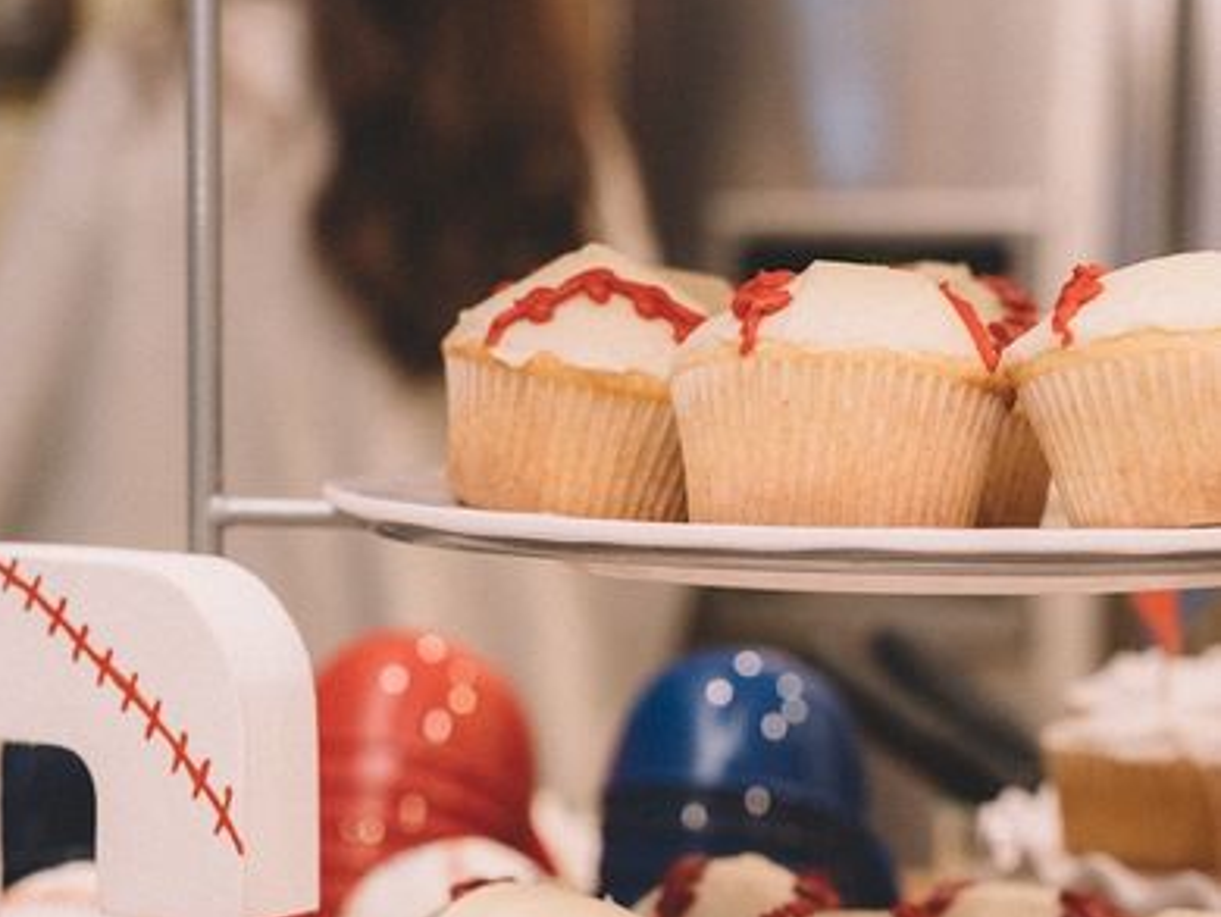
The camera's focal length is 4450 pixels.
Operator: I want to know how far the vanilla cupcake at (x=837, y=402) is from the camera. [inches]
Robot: 36.2
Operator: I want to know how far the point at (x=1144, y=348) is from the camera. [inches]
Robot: 35.6
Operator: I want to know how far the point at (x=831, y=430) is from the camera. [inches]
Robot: 36.2
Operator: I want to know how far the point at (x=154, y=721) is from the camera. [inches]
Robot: 37.0
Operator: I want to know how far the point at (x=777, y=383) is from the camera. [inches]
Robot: 36.1
